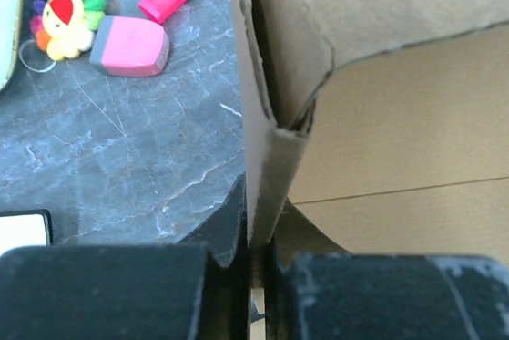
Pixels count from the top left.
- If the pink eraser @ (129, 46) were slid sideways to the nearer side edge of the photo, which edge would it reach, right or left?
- left
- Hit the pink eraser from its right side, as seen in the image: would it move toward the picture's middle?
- no
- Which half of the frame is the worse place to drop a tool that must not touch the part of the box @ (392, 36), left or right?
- right
